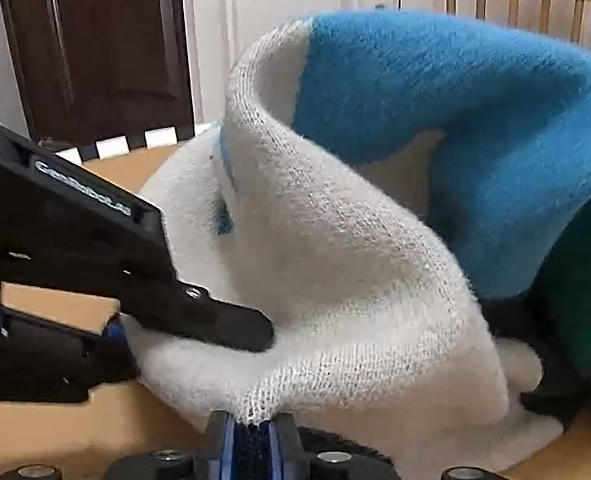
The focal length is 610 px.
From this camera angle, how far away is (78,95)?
200.2 cm

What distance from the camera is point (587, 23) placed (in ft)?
2.90

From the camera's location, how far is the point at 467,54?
0.21 m

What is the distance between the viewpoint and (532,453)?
0.27 m

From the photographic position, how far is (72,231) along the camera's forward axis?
0.569 feet

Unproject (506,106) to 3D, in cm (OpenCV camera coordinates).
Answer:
(8.0, -5.2, 21.9)

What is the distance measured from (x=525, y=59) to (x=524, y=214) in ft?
0.19

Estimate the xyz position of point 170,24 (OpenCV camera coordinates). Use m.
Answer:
(-0.370, -0.660, 1.744)

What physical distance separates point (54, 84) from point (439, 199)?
6.681 ft

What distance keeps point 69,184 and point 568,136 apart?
171 mm

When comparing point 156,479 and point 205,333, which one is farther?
point 205,333

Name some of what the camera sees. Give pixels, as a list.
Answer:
- knitted sweater [405,213]

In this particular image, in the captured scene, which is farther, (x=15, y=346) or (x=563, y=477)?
(x=563, y=477)

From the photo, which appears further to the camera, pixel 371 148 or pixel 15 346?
pixel 371 148

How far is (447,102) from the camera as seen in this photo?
0.750 ft

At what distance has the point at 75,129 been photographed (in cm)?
209.2

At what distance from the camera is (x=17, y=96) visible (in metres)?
2.06

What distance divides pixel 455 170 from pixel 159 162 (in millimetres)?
308
